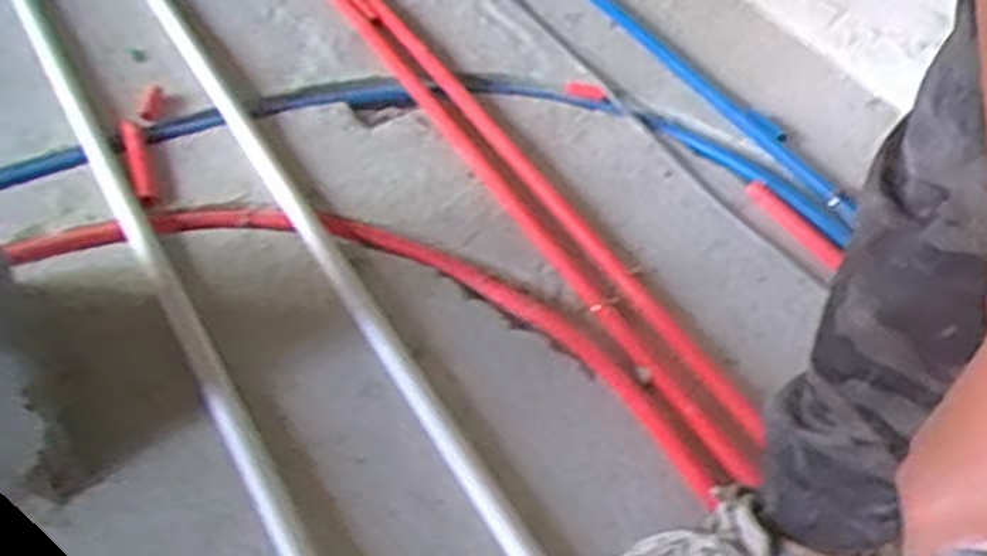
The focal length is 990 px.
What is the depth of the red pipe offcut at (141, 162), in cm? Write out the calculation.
Edge pixels: (125, 118), (151, 205)
Real size ≈ 11.2 cm
Size in pixels = √((151 − 125)² + (205 − 118)²) = 91 px
Distance from the camera = focal length × real size ÷ size in pixels = 990 × 11.2 ÷ 91 = 121.8 cm
